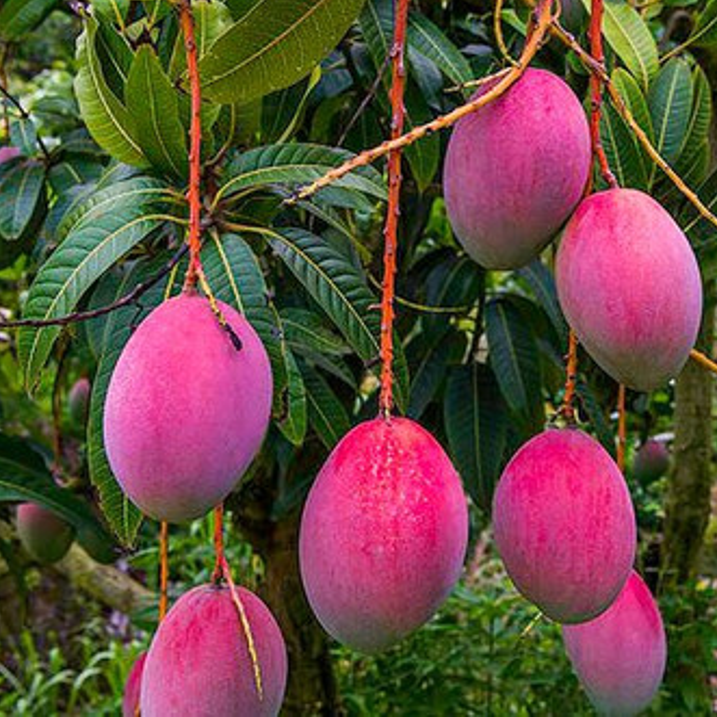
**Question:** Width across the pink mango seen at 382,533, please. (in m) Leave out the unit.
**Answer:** 0.084

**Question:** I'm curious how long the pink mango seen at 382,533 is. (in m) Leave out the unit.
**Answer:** 0.119

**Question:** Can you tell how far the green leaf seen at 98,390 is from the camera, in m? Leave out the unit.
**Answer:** 1.023

